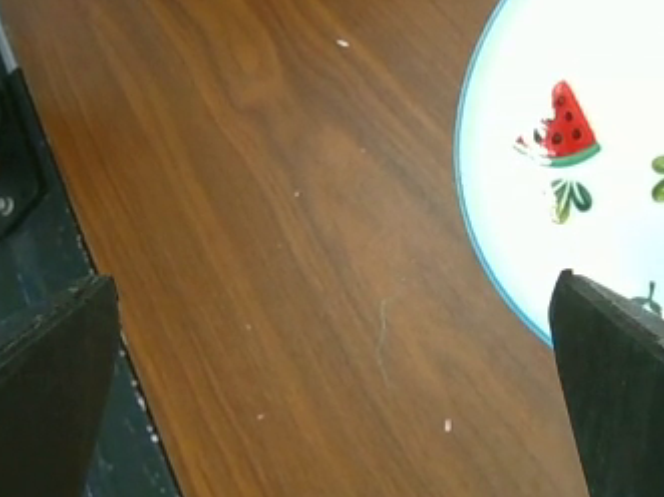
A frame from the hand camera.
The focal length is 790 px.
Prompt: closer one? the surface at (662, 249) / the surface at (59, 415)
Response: the surface at (59, 415)

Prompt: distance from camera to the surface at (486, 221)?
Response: 31.2 centimetres

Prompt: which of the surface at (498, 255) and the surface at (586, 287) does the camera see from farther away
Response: the surface at (498, 255)

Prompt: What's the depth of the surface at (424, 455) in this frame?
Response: 36.9 centimetres

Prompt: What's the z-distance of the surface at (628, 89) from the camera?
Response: 29.7 centimetres

